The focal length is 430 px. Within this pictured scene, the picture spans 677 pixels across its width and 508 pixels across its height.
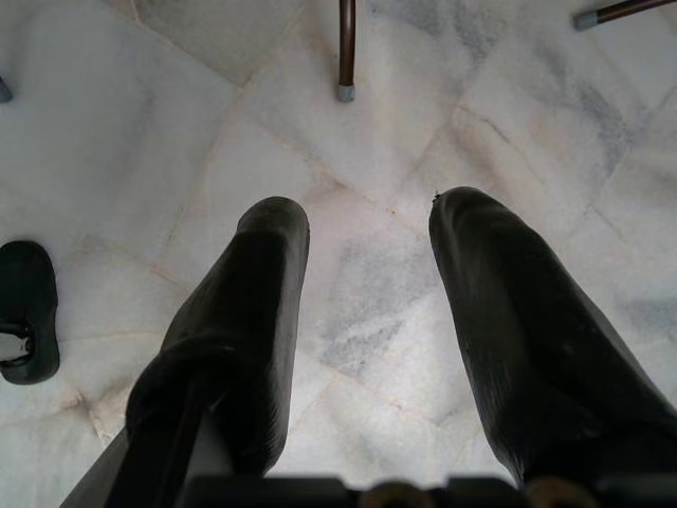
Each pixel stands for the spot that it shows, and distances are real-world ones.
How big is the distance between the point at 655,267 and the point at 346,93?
0.608m

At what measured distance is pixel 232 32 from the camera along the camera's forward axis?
625 millimetres

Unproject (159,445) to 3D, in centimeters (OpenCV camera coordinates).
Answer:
(-2.9, 3.1, 6.7)

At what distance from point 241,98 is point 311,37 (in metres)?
0.141

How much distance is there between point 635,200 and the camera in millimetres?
726

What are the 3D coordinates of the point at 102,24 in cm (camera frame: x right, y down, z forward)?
(-33.8, -31.6, 60.1)

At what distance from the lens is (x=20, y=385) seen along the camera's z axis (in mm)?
607

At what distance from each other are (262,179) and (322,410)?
1.206 feet

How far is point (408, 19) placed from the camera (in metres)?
0.660

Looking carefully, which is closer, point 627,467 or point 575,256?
point 627,467

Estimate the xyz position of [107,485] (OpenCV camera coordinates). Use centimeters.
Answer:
(-3.7, 3.7, 6.6)

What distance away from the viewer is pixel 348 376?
666mm

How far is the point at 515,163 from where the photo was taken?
693mm

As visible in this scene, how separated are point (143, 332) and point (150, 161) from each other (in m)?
0.251

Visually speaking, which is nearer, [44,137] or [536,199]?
[44,137]

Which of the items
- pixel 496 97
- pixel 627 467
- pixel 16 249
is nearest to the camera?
pixel 627 467

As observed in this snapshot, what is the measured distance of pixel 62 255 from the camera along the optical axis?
0.605m

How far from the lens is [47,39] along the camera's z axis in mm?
591

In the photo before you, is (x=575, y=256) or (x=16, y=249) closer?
(x=16, y=249)

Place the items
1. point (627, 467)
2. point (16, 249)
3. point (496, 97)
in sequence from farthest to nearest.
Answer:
point (496, 97)
point (16, 249)
point (627, 467)

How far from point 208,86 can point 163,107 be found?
0.238ft

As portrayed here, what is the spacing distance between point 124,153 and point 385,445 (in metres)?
0.596

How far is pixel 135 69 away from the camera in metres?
0.609
